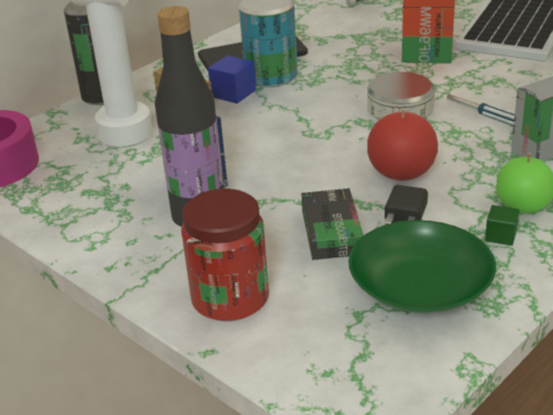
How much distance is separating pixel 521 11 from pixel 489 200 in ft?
1.64

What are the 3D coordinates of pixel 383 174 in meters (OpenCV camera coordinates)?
(0.118, -0.037, 0.985)

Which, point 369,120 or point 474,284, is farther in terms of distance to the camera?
point 369,120

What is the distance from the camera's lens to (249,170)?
103.7 cm

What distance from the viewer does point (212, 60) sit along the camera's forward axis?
4.190 feet

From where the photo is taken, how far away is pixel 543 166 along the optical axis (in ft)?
2.99

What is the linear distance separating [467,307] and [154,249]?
0.32m

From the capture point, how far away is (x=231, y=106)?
117.4 centimetres

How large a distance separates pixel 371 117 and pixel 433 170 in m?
0.15

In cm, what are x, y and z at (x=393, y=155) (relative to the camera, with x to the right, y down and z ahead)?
(12.6, -5.6, 95.8)

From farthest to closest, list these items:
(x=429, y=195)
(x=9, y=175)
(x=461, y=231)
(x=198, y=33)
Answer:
(x=198, y=33), (x=9, y=175), (x=429, y=195), (x=461, y=231)

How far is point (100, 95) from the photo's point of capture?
118.8 centimetres

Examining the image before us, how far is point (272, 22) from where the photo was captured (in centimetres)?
115.9

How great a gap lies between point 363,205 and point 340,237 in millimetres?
98

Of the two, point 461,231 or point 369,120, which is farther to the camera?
point 369,120

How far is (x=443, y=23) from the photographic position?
47.72 inches

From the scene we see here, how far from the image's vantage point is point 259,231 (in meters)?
0.79
